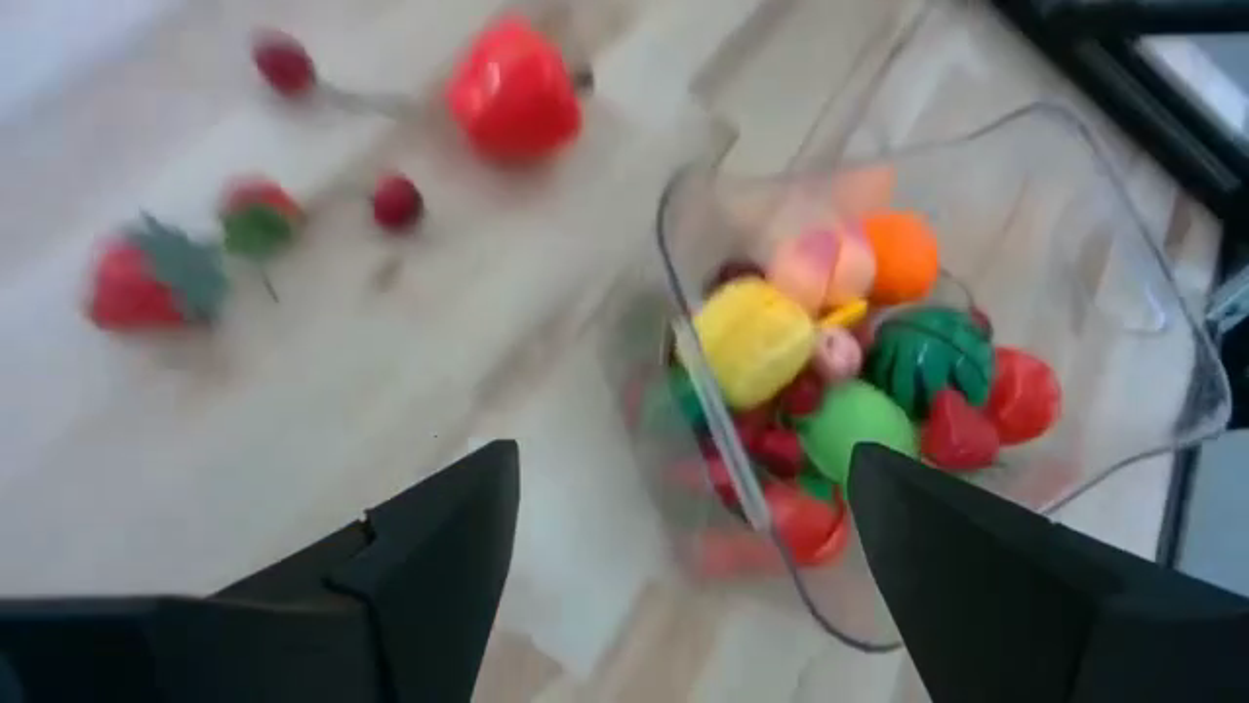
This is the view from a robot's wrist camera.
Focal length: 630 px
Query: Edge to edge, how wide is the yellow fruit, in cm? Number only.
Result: 4.7
